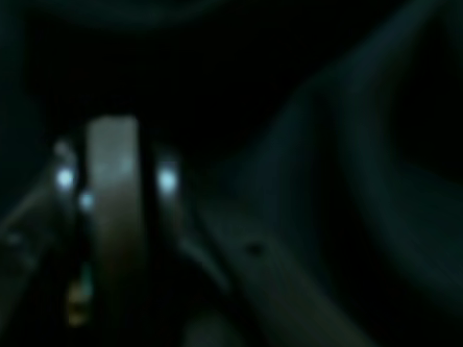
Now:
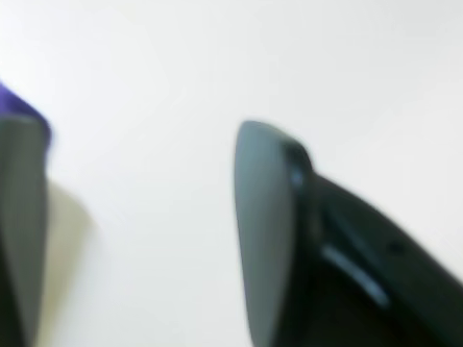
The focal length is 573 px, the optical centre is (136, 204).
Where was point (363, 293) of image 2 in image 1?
on the gripper
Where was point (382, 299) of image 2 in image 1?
on the gripper
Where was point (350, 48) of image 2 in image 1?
out of view
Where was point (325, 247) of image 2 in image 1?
on the gripper
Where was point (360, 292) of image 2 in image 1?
on the gripper
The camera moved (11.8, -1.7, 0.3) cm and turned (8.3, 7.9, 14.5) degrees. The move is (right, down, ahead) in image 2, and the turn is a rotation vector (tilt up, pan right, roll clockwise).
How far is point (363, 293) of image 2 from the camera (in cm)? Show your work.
Match in image 1: it moves with the camera, so can't triangulate
Depth: about 7.5 cm
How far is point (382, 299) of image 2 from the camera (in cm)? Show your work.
Match in image 1: it moves with the camera, so can't triangulate
Depth: about 7.1 cm
